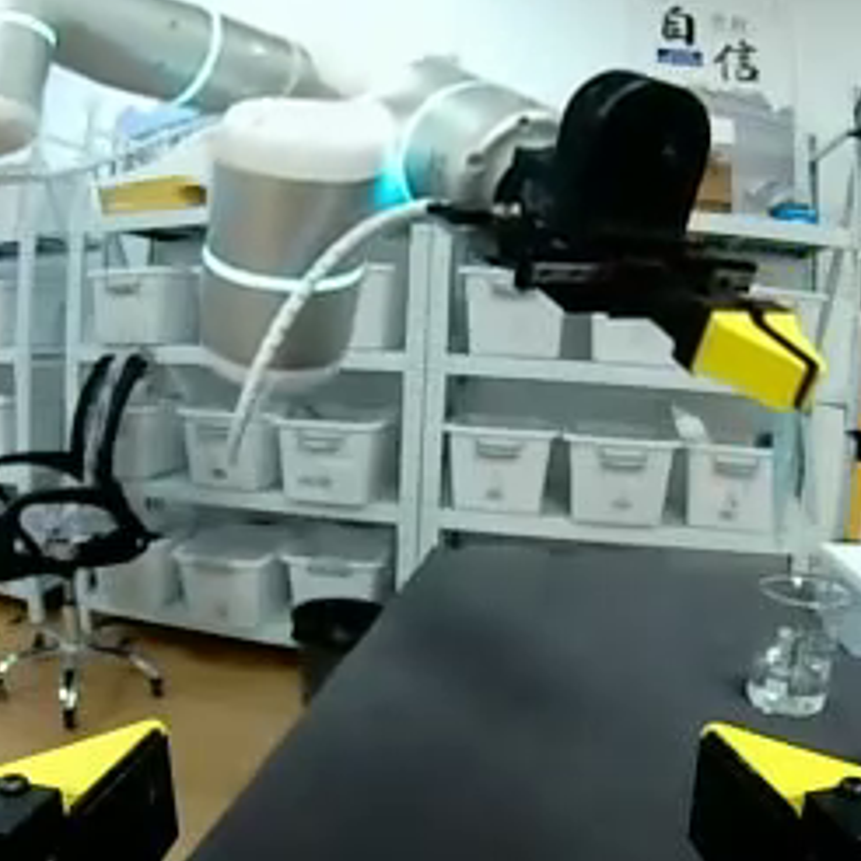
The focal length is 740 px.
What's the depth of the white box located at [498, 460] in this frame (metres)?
1.949 metres.

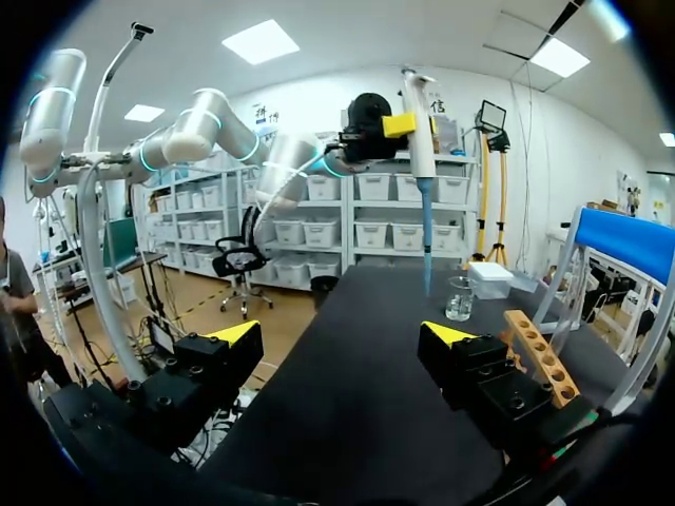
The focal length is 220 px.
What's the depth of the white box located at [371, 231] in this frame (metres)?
1.910 metres.

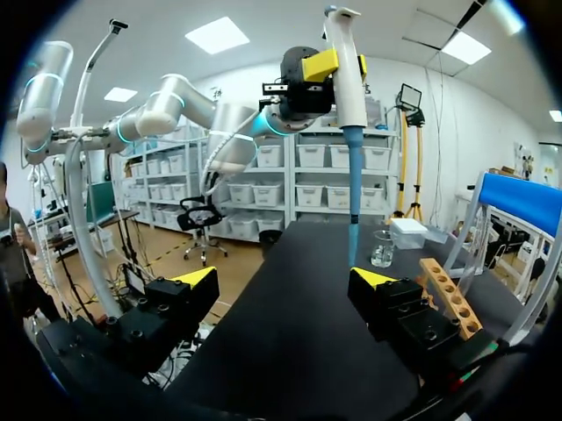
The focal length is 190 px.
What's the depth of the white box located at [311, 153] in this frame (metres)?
1.821 metres.

